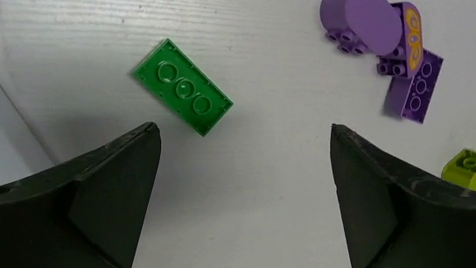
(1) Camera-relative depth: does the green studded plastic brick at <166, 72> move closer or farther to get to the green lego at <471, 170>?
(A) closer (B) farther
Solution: B
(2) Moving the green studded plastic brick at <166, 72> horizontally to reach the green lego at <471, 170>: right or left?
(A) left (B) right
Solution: B
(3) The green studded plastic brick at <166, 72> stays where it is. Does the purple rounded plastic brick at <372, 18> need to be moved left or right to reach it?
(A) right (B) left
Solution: B
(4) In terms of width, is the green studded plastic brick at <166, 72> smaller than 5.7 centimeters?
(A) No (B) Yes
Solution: B
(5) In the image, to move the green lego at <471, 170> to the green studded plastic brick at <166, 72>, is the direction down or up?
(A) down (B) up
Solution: B
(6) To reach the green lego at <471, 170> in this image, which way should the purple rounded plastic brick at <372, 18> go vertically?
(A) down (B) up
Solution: A
